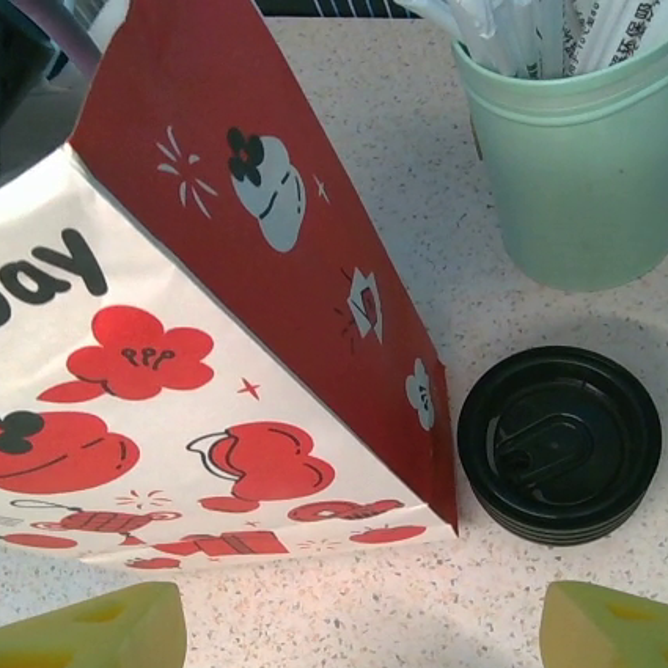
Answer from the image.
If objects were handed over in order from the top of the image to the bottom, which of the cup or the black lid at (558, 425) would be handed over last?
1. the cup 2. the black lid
2

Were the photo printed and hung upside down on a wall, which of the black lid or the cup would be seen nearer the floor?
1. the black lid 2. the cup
2

